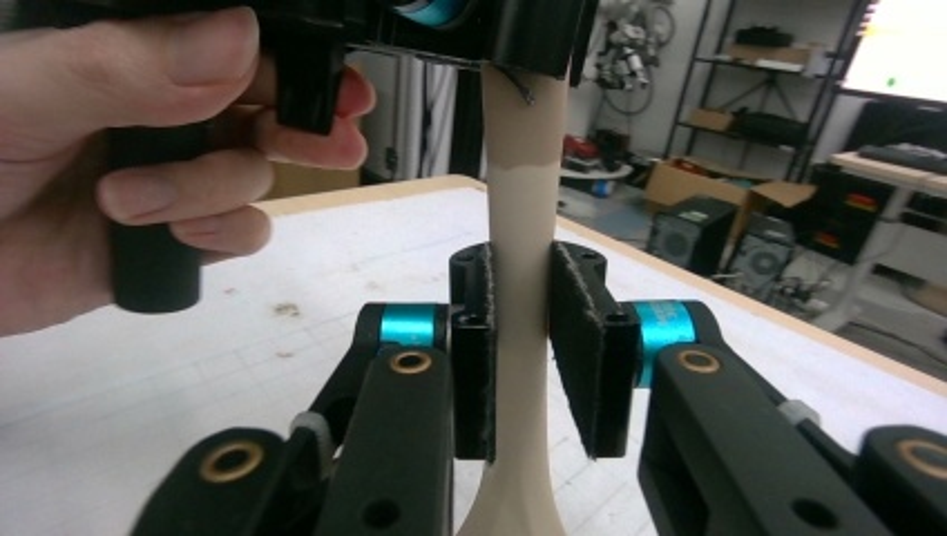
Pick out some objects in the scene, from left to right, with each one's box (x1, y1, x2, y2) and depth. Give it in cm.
1. white desk: [0, 179, 947, 536]; 26.1 cm
2. cardboard box: [266, 163, 360, 199]; 184.3 cm
3. cardboard box: [645, 159, 815, 237]; 245.7 cm
4. black computer tower: [645, 197, 737, 277]; 155.6 cm
5. cardboard box: [688, 109, 733, 132]; 273.3 cm
6. cardboard box: [726, 45, 811, 67]; 254.9 cm
7. black computer tower: [726, 214, 795, 299]; 153.7 cm
8. white desk: [815, 152, 947, 331]; 153.1 cm

